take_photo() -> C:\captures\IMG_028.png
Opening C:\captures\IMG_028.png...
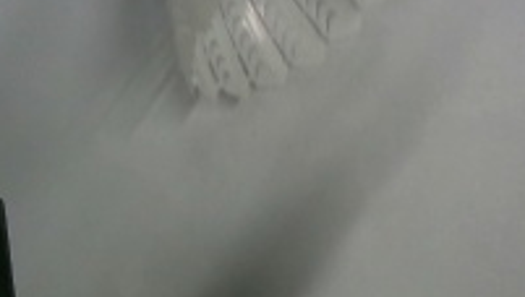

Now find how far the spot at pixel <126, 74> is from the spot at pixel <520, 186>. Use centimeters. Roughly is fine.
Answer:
About 11 cm, straight-line.
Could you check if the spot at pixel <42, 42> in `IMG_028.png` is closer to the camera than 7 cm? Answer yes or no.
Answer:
no
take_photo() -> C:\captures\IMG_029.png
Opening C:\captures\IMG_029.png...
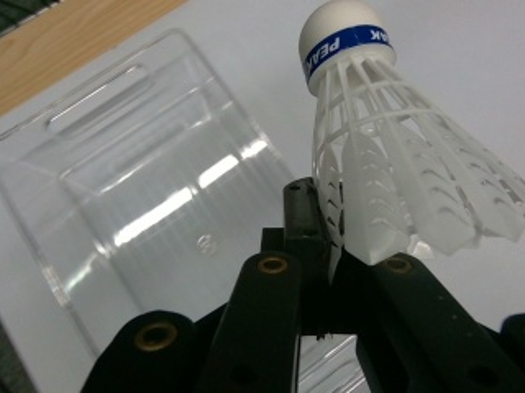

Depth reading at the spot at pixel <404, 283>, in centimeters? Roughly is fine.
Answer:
Close to 7 cm.
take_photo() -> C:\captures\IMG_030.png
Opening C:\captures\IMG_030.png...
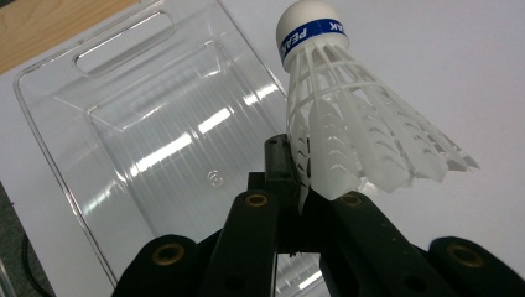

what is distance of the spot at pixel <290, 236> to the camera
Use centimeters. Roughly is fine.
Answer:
Roughly 8 cm.
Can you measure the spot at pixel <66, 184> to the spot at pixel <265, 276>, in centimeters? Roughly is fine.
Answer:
27 cm or so.
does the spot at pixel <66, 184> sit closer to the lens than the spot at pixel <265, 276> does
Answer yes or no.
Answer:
no
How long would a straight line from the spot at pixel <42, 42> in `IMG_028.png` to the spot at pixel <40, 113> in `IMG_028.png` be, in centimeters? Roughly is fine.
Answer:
2 cm or so.
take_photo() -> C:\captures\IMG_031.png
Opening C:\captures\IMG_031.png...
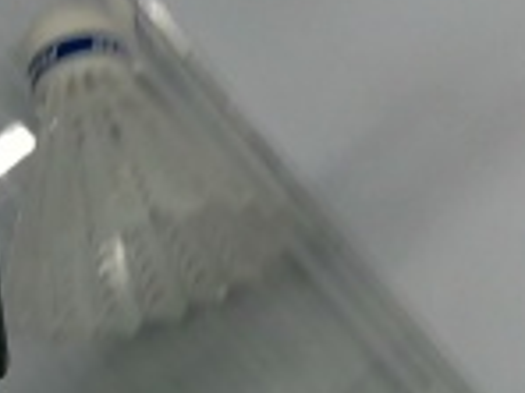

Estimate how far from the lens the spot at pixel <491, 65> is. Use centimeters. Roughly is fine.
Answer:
The camera is 21 cm from the spot at pixel <491, 65>.
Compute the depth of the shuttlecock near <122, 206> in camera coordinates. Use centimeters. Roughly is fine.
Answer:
The shuttlecock near <122, 206> sits about 21 cm away.
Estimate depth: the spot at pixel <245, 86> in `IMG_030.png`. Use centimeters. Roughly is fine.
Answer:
Somewhere near 27 cm.
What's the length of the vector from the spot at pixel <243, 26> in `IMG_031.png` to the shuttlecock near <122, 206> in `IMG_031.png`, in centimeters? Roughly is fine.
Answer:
About 6 cm apart.
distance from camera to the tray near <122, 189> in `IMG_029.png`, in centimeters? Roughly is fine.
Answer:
Maybe 31 cm.
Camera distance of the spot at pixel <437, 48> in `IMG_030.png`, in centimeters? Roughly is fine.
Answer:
28 cm from the camera.
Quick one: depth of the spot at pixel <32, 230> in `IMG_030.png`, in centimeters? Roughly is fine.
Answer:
Estimated at 24 cm.
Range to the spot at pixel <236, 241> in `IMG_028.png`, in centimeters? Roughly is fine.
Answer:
Roughly 15 cm from the viewpoint.
